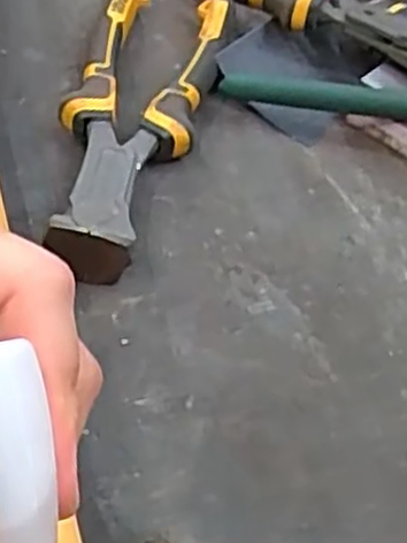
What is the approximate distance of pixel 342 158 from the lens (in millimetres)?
437

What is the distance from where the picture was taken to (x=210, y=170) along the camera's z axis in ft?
1.370

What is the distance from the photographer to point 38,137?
418 mm

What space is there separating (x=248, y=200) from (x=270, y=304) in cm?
6.3

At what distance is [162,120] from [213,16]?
0.095 m

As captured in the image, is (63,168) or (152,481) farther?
(63,168)

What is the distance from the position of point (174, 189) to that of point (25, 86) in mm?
102

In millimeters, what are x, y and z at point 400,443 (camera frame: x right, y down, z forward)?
(77, 67, 332)

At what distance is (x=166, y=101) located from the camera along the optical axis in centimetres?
40.2

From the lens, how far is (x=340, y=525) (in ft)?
1.002

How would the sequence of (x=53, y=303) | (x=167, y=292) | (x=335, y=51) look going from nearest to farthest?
(x=53, y=303)
(x=167, y=292)
(x=335, y=51)

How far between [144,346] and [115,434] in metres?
0.042

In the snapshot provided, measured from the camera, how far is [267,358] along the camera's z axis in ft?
1.147

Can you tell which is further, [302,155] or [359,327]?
[302,155]

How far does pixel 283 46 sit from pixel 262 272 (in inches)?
6.30

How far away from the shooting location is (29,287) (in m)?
0.178

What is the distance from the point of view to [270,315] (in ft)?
1.193

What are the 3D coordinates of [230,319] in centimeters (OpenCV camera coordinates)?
(1.1, 2.0, 35.9)

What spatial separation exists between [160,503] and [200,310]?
0.090 metres

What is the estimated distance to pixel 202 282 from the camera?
369mm

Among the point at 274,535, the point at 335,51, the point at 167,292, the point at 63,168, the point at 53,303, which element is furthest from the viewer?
the point at 335,51

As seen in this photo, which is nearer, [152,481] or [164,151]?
[152,481]

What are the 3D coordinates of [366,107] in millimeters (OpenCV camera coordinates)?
(81, -82, 428)
